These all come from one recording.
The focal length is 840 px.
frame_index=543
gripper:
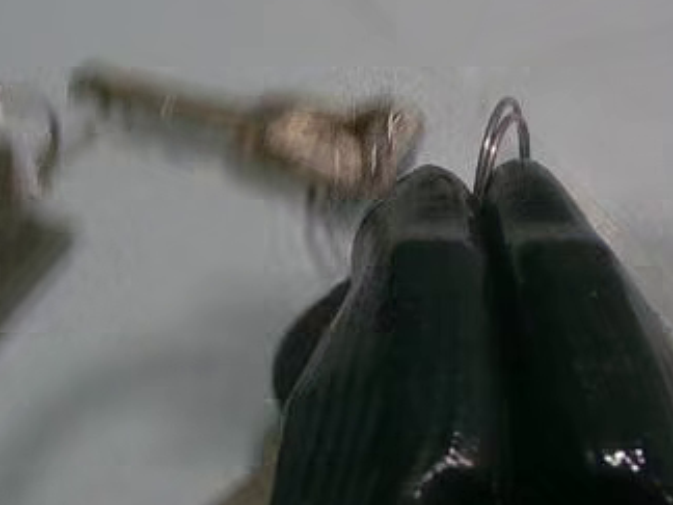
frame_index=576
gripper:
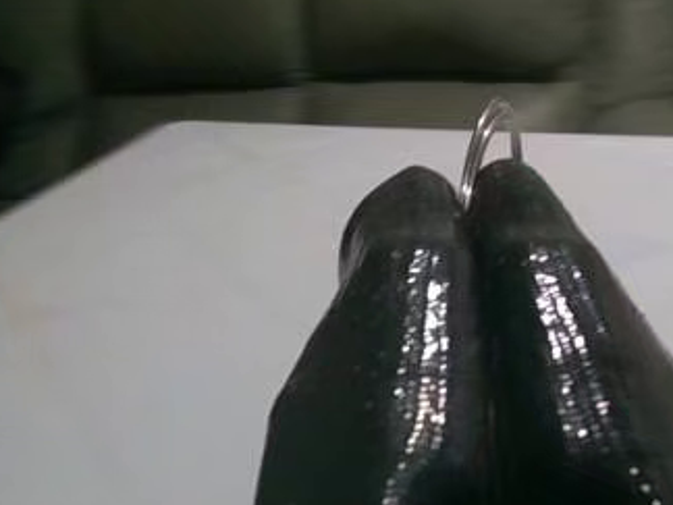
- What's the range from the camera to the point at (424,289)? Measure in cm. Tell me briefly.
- It's roughly 7.1 centimeters from the lens.
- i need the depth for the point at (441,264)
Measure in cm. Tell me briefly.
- Its depth is about 7.3 centimeters.
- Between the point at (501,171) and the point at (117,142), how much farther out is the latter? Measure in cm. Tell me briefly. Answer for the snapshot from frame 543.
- Roughly 5.2 centimeters farther from the camera.
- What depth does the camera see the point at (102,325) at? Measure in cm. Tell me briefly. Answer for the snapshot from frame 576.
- Around 45.9 centimeters.
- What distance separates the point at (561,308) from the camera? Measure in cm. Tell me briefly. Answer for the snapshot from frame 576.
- Its depth is about 6.8 centimeters.
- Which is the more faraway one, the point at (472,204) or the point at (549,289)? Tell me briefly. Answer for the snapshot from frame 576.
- My answer is the point at (472,204).
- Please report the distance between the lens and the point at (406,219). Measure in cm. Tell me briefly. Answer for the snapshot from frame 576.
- Close to 8.1 centimeters.
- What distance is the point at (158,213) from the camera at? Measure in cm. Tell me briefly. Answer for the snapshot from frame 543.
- Close to 14.1 centimeters.
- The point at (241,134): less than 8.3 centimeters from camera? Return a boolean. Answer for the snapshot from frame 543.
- false
